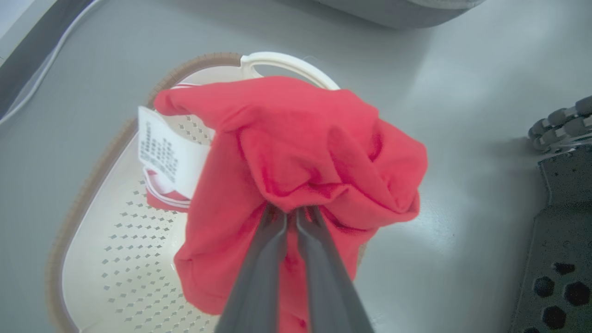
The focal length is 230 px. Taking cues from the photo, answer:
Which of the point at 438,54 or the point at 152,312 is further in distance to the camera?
the point at 438,54

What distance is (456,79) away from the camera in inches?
16.25

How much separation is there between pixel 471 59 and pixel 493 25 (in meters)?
0.123

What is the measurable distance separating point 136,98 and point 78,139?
117 millimetres

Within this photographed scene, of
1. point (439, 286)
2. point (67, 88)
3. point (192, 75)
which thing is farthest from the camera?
point (67, 88)

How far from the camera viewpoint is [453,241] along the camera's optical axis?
315 millimetres

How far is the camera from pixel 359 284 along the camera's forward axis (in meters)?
0.335

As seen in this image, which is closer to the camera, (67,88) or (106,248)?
(106,248)

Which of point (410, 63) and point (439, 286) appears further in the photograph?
point (410, 63)

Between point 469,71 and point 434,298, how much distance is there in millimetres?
404

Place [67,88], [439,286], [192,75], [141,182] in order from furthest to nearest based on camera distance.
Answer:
1. [67,88]
2. [439,286]
3. [141,182]
4. [192,75]

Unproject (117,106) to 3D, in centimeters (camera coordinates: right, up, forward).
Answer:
(-31.0, 12.1, 37.8)

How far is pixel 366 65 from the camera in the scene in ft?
1.397

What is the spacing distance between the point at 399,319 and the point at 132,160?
420mm

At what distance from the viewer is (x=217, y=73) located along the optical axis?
22.3 centimetres

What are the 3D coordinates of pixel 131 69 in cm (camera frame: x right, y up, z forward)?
(-29.9, 19.4, 39.5)

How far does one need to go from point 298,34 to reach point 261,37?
71 mm

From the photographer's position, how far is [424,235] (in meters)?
0.331

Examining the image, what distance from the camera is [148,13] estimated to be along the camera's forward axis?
42.2 cm

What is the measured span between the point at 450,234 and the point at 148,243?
414 millimetres

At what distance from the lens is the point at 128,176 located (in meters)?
0.240

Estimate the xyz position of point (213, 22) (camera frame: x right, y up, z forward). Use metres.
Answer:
(-0.159, 0.297, 0.425)

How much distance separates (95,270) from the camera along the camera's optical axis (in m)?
0.230
